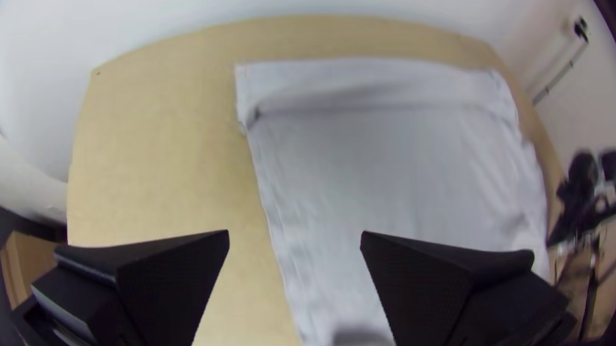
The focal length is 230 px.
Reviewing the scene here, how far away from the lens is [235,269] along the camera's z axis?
0.207 metres

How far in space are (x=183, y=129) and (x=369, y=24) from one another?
43.0 cm

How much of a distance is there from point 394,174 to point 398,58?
0.250 metres

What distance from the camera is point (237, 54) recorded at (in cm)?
32.0

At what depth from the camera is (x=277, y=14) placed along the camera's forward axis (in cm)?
38.8

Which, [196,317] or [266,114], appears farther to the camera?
[266,114]

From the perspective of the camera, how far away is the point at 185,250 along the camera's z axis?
6.6 centimetres

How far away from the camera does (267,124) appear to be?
0.901 ft

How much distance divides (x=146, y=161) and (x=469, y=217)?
43.8 centimetres

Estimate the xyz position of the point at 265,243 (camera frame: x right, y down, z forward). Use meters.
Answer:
(-0.042, 0.070, 0.223)

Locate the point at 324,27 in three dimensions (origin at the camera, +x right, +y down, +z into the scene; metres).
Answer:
(0.034, -0.277, 0.382)

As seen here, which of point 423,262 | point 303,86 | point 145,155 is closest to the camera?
point 423,262

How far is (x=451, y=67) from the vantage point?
1.375 feet

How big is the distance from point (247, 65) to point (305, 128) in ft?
0.451

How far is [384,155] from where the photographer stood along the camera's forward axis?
285 millimetres

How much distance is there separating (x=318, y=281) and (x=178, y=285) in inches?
7.04

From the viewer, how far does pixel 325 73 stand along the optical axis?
1.023ft

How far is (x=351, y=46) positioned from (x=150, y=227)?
0.413 metres

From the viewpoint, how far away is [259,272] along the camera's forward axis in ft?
0.688

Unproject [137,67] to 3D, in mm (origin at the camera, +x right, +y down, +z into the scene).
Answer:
(-286, -183, 287)

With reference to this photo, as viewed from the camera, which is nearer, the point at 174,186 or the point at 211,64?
the point at 174,186

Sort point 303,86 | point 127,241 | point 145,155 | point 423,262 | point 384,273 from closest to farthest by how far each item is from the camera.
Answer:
point 423,262
point 384,273
point 127,241
point 145,155
point 303,86

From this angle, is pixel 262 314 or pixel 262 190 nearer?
pixel 262 314
